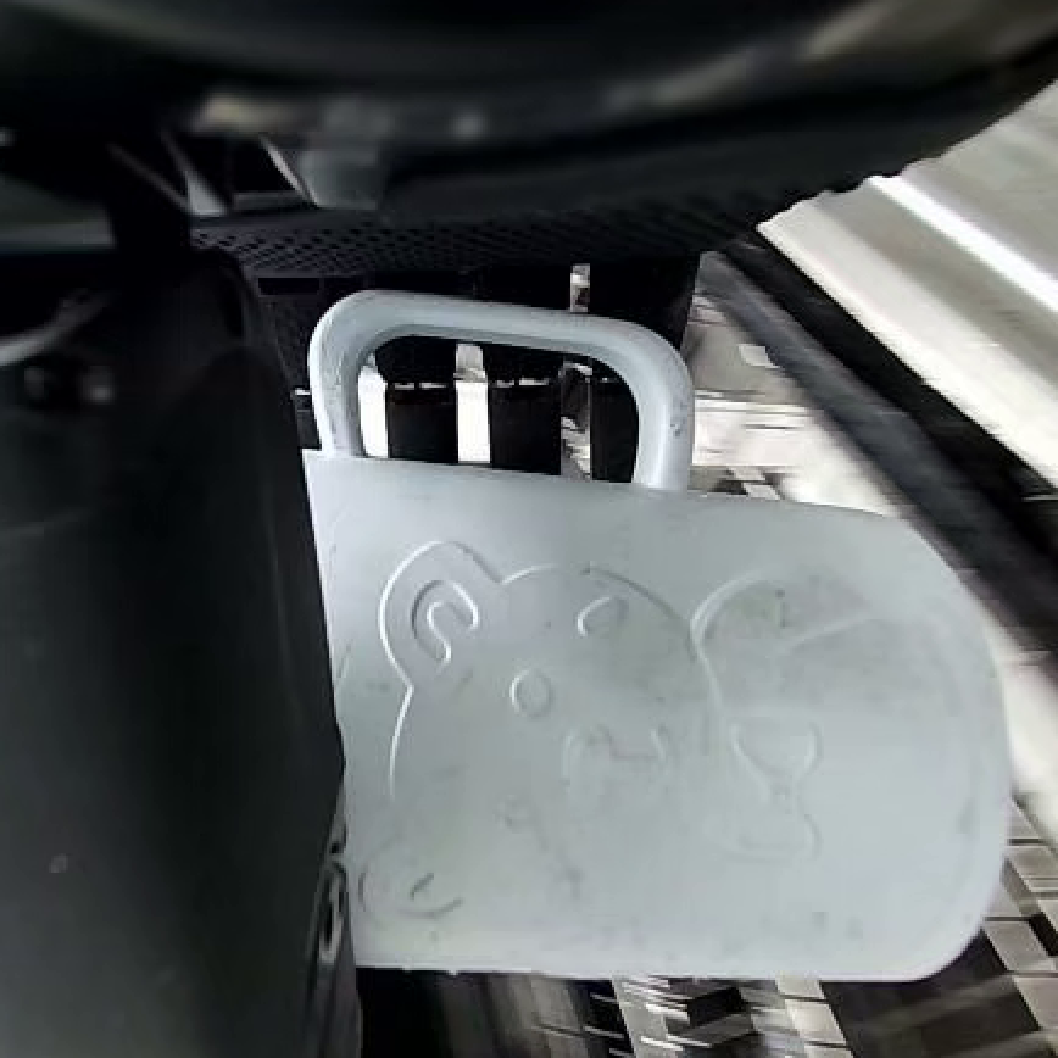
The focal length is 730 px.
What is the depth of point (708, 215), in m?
0.074
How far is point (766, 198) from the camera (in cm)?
6.5
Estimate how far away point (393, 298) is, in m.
0.103
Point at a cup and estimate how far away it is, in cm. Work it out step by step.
Location: (652, 742)
Edge pixels: (656, 977), (662, 338)
Apparent size = sqrt((662 - 656)^2 + (977 - 338)^2) = 639 px
Actual size: about 8.4 cm
Depth = focal length * actual size / apparent size = 730 * 8.4 / 639 = 9.6 cm
